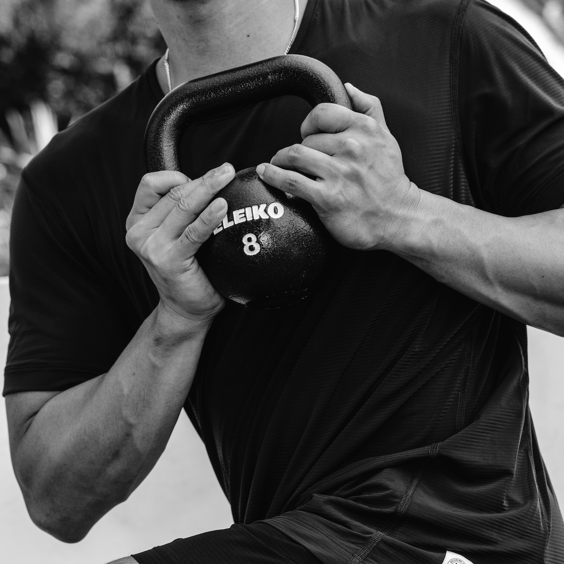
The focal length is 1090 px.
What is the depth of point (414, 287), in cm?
106.0
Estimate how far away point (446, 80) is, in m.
1.068
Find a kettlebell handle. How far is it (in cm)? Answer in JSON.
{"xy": [234, 95], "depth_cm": 102.0}
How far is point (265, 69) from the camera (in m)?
1.008
